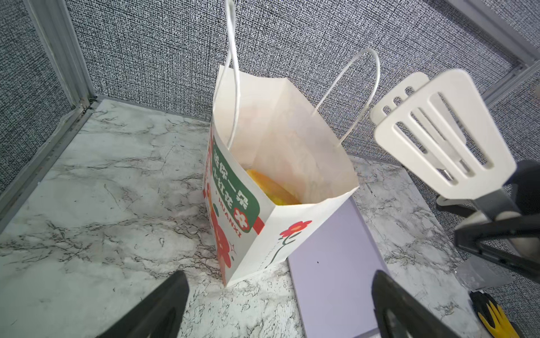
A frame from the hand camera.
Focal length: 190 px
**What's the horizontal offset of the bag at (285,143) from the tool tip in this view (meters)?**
Right: 0.018 metres.

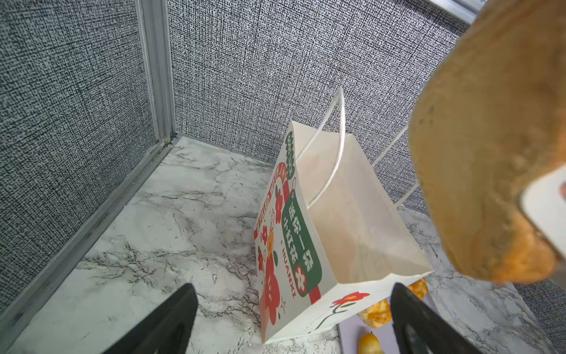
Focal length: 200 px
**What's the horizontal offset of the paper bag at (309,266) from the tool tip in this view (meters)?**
Right: 0.019 metres.

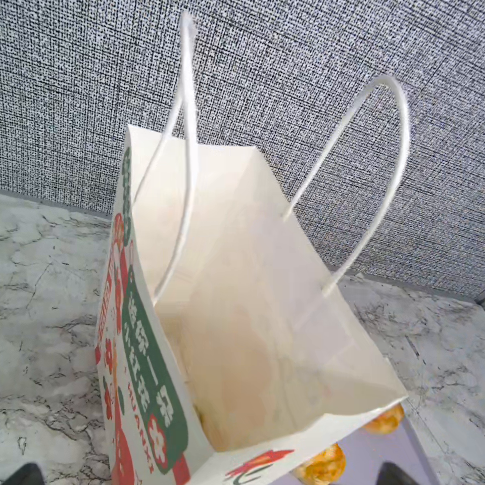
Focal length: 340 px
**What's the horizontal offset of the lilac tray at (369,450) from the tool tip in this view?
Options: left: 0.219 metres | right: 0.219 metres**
right: 0.219 metres

